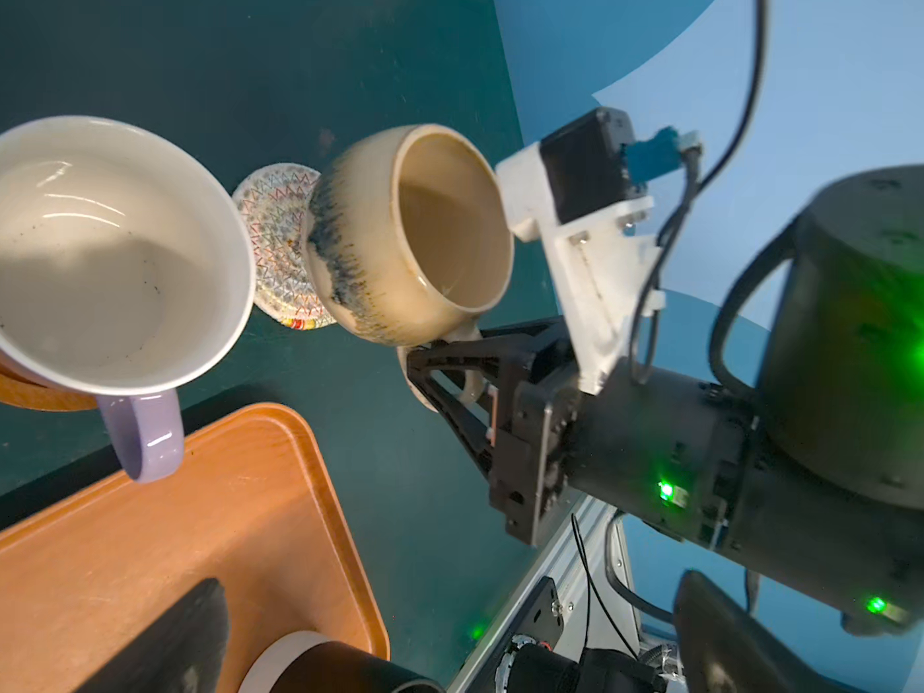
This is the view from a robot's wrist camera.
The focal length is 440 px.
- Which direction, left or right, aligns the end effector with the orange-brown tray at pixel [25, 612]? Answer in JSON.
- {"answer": "left"}
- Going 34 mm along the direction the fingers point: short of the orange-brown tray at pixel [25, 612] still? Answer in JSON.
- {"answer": true}
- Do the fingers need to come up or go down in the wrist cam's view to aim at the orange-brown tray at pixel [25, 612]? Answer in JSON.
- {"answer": "down"}
